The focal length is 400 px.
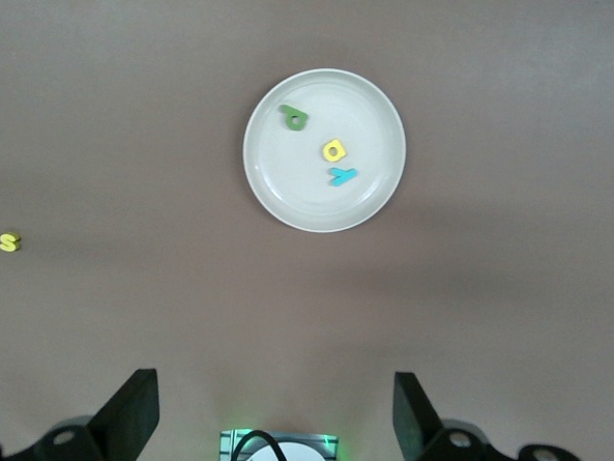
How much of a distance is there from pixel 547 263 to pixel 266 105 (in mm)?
454

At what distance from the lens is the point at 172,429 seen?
64.7 cm

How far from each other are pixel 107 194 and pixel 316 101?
29.5cm

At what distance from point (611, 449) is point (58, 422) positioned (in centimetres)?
93.8

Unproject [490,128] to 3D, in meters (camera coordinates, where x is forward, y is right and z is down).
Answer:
(0.514, 0.236, -0.131)

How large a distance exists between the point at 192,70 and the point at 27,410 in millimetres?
582

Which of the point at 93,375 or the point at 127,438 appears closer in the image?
the point at 127,438

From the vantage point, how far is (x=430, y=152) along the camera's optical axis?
0.521 m

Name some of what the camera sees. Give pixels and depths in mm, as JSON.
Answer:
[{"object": "beige plate", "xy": [283, 181], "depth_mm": 519}]

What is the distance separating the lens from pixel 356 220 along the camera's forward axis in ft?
1.720

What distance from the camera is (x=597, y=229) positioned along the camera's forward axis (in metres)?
0.564

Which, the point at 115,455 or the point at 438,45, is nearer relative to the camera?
the point at 115,455

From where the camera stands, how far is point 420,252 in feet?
1.850

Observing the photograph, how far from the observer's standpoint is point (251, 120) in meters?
0.474

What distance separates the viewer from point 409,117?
0.506 m

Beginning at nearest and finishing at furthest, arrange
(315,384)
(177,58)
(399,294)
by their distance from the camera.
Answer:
(177,58) < (399,294) < (315,384)

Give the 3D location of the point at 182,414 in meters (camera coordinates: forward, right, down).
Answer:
(0.638, -0.200, 0.297)

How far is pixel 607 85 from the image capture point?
50.3cm
